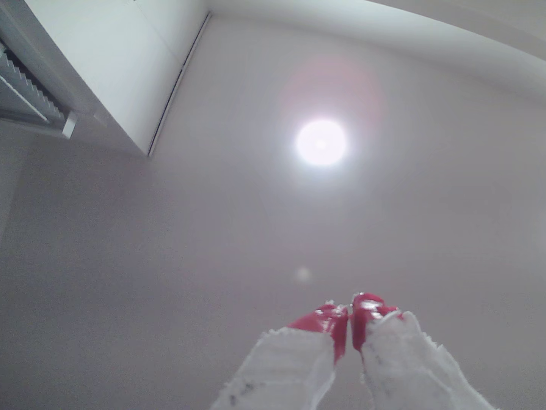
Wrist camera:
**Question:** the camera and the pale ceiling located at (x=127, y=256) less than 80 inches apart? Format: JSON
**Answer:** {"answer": true}

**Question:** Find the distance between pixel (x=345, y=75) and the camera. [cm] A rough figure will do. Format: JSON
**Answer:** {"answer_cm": 85}

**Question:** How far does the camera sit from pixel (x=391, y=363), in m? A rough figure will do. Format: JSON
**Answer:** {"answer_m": 0.08}

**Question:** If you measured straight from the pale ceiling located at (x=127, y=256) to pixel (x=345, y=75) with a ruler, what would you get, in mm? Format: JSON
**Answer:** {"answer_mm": 515}

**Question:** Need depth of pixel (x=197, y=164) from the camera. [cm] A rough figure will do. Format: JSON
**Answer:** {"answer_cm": 81}

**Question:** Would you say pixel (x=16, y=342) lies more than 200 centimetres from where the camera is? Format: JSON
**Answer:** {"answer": false}

